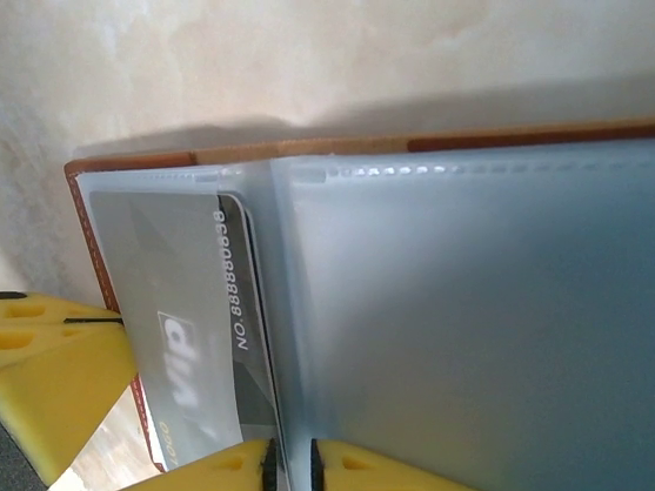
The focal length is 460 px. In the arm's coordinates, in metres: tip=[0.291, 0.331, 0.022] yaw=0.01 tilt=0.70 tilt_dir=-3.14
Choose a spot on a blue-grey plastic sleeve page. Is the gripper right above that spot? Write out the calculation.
Blue-grey plastic sleeve page: at (480, 330)
Spot straight below the gripper: (298, 458)
Error right in the picture ≈ 0.029 m
Error up in the picture ≈ 0.041 m
Picture right, in the arm's axes = (cos(yaw), sin(yaw)) = (cos(0.01), sin(0.01)) = (1.000, 0.010)
Picture up, in the arm's axes = (-sin(yaw), cos(yaw)) = (-0.010, 1.000)
Move = error right × picture right + error up × picture up = 0.029 × (1.000, 0.010) + 0.041 × (-0.010, 1.000) = (0.029, 0.041) m
Target = tip + move = (0.291, 0.331) + (0.029, 0.041) = (0.320, 0.372) m
Length of the move = √(0.029² + 0.041²) = 0.050 m
Lined up (within 0.02 m)? 0.050 ≥ 0.02, so no
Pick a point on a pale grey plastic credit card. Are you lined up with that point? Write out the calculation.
Pale grey plastic credit card: at (168, 318)
Spot straight below the gripper: (298, 458)
Error right in the picture ≈ -0.040 m
Error up in the picture ≈ 0.018 m
Picture right, in the arm's axes = (cos(yaw), sin(yaw)) = (cos(0.01), sin(0.01)) = (1.000, 0.010)
Picture up, in the arm's axes = (-sin(yaw), cos(yaw)) = (-0.010, 1.000)
Move = error right × picture right + error up × picture up = -0.040 × (1.000, 0.010) + 0.018 × (-0.010, 1.000) = (-0.040, 0.018) m
Target = tip + move = (0.291, 0.331) + (-0.040, 0.018) = (0.251, 0.349) m
Length of the move = √((-0.040)² + 0.018²) = 0.044 m
Lined up (within 0.02 m)? 0.044 ≥ 0.02, so no
